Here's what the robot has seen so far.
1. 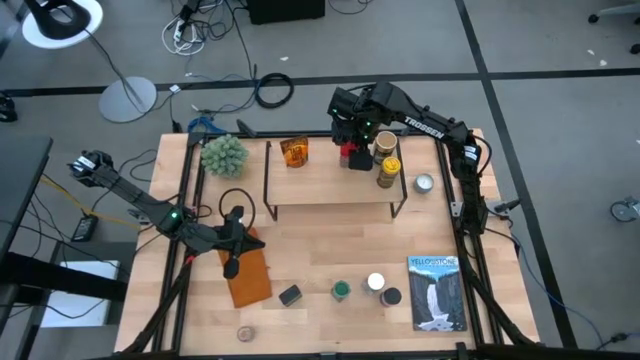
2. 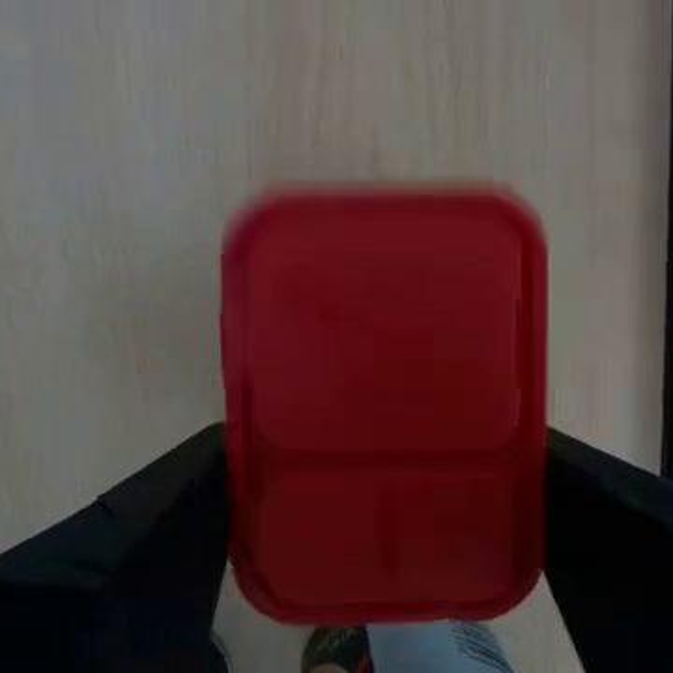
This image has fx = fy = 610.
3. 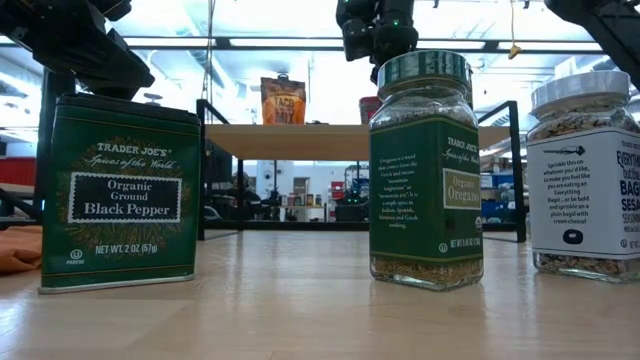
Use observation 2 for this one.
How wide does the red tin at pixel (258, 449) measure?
Something like 47 millimeters.

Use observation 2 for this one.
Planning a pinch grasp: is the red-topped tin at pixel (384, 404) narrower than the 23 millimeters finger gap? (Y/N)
N.

